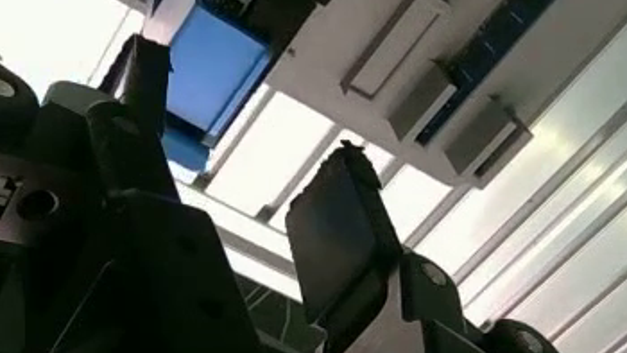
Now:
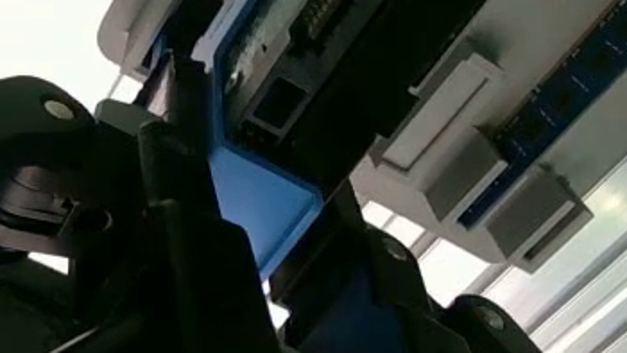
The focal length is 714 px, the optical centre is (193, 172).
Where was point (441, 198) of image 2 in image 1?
[401, 121]
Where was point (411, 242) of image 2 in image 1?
[380, 169]
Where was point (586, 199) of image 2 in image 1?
[532, 128]
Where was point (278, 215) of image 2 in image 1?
[240, 61]
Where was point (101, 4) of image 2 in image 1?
out of view
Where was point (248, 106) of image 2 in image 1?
out of view
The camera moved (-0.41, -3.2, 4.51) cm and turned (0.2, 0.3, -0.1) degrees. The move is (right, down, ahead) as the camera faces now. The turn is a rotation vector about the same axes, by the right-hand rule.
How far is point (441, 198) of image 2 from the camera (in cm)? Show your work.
In image 1: (401, 121)
Lens distortion: small
Corrected for the turn = (401, 121) rotated by (-0.2, -0.3, 0.1) degrees = (397, 124)
Disparity in y = 124 - 198 = -74 px
Pixels from centre = 124 - 172 = -48 px
Depth = (focal length * move down - pixels from centre * move ahead) / disparity = (714 * (-3.2) - (-48) * 4.51) / (-74) = (-2284.8 - (-216.48)) / (-74) = -2068.32 / (-74) = 28.0 cm
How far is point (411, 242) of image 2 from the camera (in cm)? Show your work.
In image 1: (380, 169)
Lens distortion: small
Corrected for the turn = (380, 169) rotated by (-0.2, -0.3, 0.1) degrees = (376, 172)
Disparity in y = 172 - 242 = -70 px
Pixels from centre = 172 - 172 = 0 px
Depth = (focal length * move down - pixels from centre * move ahead) / disparity = (714 * (-3.2) - 0 * 4.51) / (-70) = (-2284.8 - 0) / (-70) = -2284.8 / (-70) = 32.6 cm
